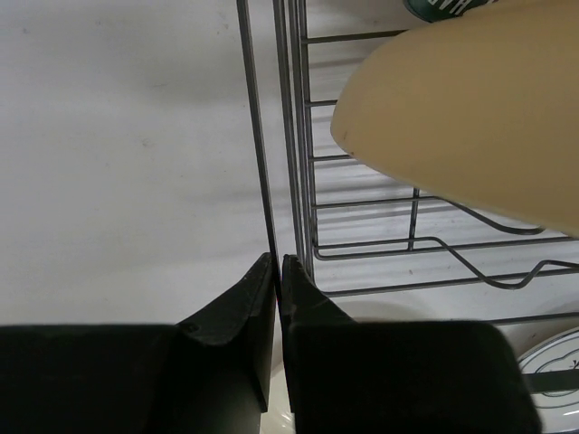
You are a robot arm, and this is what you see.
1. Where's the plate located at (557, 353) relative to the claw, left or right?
That's right.
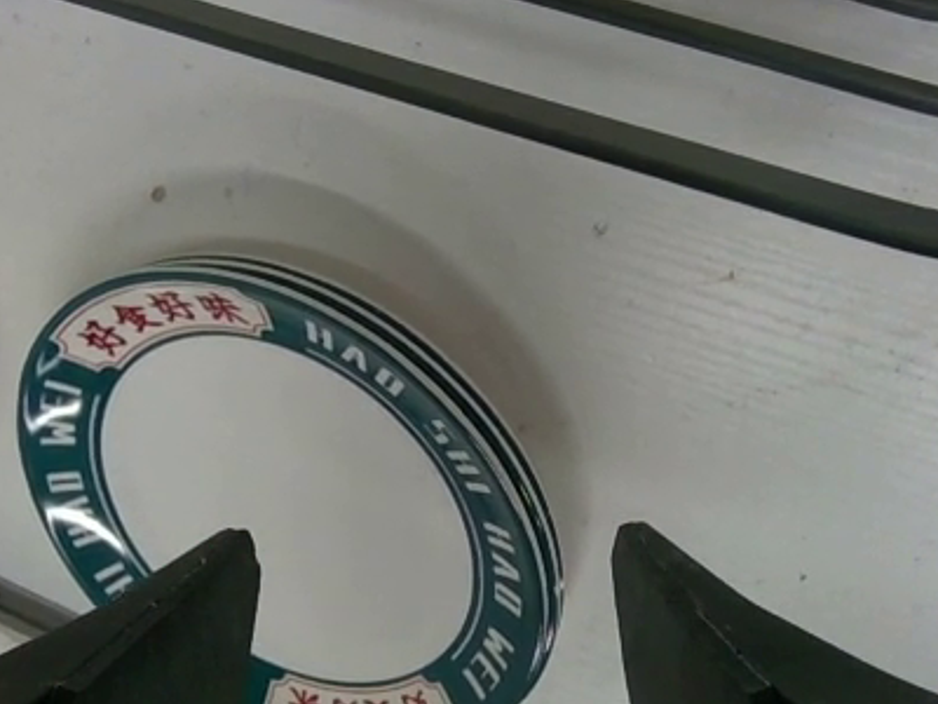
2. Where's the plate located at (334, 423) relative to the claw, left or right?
That's left.
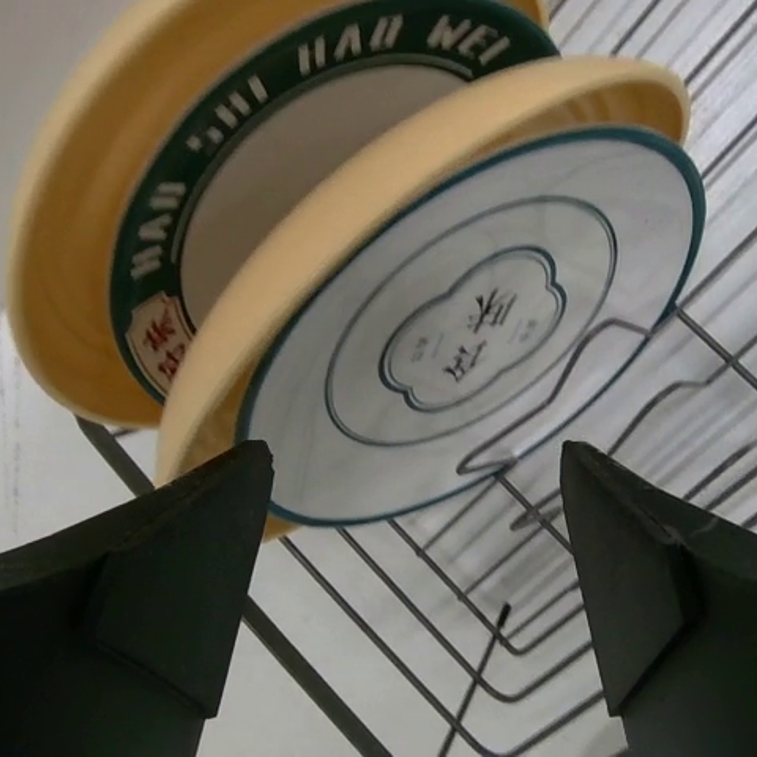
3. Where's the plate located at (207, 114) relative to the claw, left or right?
That's left.
